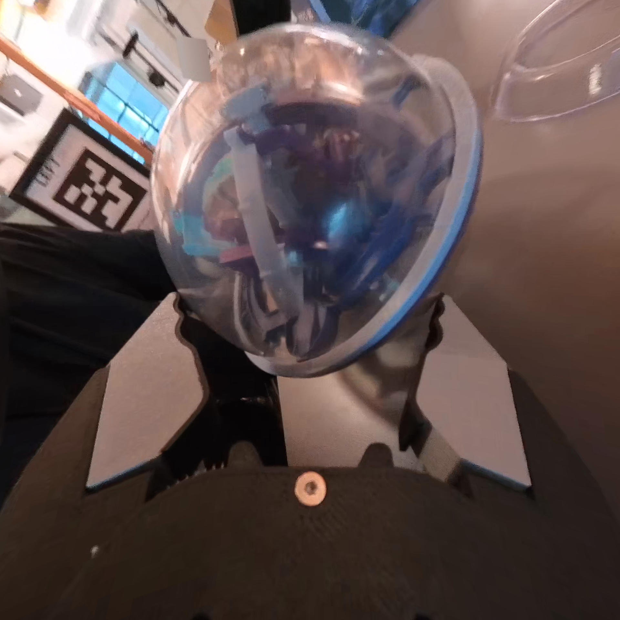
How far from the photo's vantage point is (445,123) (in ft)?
0.284

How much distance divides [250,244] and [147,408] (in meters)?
0.056

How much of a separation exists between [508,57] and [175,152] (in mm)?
250

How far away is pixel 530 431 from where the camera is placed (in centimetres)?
6.4

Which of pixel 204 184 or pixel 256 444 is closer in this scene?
pixel 204 184

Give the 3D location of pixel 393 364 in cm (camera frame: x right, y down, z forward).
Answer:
(5.3, 3.5, 16.6)

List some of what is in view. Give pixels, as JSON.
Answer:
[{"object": "clear plastic dome", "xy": [557, 77]}]

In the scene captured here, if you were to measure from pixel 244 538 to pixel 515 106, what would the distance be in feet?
0.919

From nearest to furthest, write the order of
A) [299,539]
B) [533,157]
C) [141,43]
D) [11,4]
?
[299,539]
[533,157]
[11,4]
[141,43]

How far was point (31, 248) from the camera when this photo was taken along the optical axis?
294mm

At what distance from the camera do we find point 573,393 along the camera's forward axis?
0.355 feet

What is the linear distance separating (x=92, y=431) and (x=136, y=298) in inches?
13.07

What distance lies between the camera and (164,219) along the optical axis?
4.06 inches

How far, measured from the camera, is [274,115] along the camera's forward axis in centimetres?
8.8

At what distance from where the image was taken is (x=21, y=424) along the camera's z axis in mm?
220

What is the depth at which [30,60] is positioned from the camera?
3.443m

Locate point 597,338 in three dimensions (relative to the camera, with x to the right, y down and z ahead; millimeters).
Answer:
(122, 12, 111)

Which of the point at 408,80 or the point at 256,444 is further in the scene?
the point at 256,444
